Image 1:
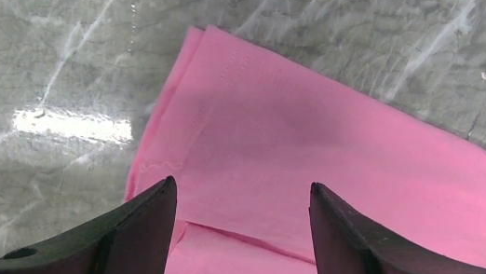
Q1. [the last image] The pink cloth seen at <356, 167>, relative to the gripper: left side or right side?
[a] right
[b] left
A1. [a] right

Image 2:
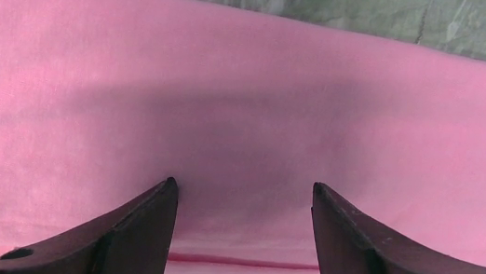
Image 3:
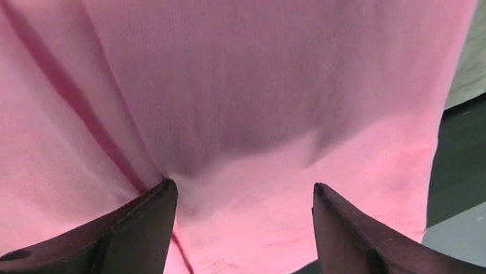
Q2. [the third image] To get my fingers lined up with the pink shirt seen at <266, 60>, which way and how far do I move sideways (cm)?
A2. Right by 0.9 cm.

